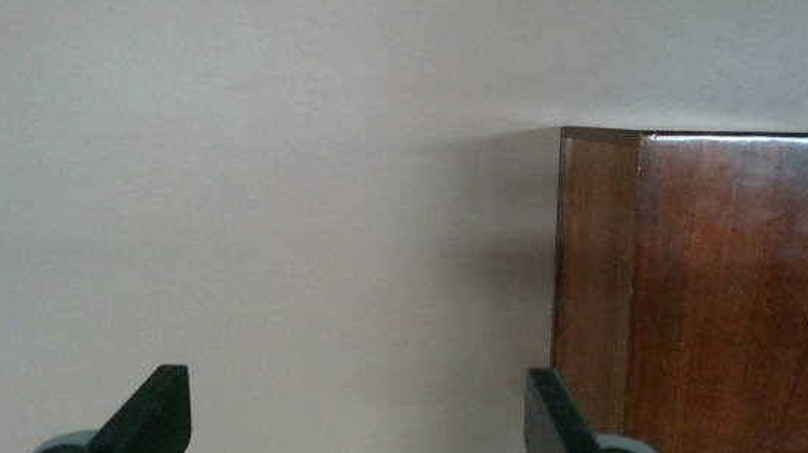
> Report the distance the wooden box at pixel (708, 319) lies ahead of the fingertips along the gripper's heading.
23.7 cm from the fingertips.
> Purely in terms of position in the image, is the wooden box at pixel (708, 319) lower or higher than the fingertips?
The wooden box at pixel (708, 319) is higher in the image.
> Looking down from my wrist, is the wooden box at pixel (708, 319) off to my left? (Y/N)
N
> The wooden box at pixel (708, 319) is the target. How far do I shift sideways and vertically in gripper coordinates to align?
You'd move 23.4 cm to the right and 5.7 cm down.
